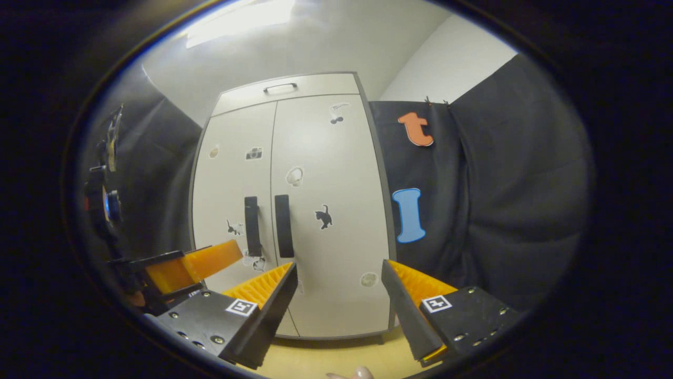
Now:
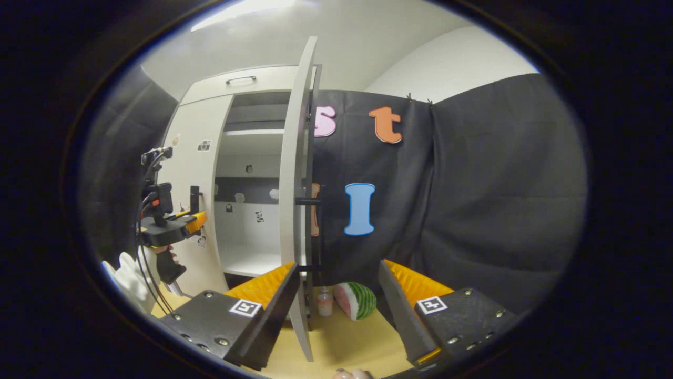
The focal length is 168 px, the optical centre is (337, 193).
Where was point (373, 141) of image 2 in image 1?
[408, 147]
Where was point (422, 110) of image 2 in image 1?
[443, 111]
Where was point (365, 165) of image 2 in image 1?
[406, 170]
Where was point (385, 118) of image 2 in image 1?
[413, 123]
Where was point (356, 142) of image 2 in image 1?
[393, 149]
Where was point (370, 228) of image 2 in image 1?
[422, 233]
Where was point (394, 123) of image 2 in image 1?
[423, 127]
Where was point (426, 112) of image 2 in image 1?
[446, 113]
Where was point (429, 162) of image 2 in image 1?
[461, 160]
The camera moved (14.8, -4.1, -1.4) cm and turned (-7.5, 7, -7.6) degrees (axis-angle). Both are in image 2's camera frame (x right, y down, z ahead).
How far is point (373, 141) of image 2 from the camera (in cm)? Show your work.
Same point in image 1: (408, 147)
Lens distortion: too large to triangulate
Depth by eye ≈ 91.7 cm
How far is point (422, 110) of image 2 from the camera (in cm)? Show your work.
Same point in image 1: (443, 111)
Lens distortion: too large to triangulate
Depth by eye ≈ 92.1 cm
